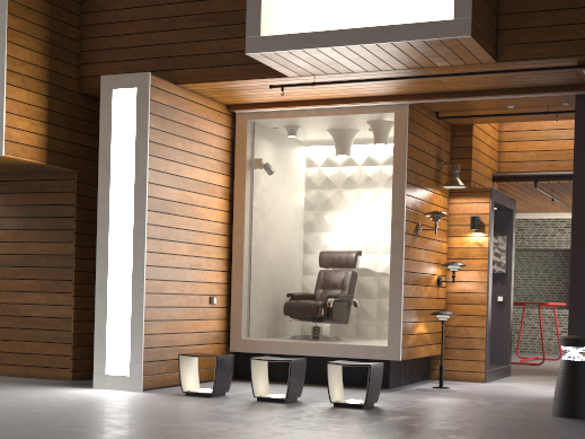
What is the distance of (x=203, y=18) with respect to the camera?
10176 millimetres

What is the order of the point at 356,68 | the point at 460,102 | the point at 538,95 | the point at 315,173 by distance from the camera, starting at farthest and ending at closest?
1. the point at 315,173
2. the point at 460,102
3. the point at 538,95
4. the point at 356,68

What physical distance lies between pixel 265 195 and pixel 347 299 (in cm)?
154

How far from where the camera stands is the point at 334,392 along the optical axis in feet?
28.8

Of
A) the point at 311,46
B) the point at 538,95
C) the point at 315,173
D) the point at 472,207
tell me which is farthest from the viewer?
the point at 315,173

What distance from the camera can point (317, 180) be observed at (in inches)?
501

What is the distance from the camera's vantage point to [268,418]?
25.4ft

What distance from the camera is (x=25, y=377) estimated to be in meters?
10.7

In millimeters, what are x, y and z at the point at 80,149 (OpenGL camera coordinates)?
(-2250, 734, -10734)

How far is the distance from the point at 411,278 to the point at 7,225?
14.6 feet

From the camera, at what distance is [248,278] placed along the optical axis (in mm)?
11297

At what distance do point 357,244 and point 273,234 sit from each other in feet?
3.87

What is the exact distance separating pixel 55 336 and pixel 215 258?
1.91 meters

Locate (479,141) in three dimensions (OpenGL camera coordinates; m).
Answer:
(2.29, 0.94, -12.32)

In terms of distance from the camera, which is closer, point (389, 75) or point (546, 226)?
point (389, 75)

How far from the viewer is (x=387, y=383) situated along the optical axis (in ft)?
34.7

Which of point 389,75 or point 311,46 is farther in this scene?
point 389,75

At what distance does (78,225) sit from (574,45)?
5.32 metres

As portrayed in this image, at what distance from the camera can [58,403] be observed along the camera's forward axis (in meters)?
8.38

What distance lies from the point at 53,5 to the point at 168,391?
4.07 meters

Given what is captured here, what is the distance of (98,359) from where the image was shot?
386 inches

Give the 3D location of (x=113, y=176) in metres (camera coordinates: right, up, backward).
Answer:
(-1.76, 0.41, -9.89)
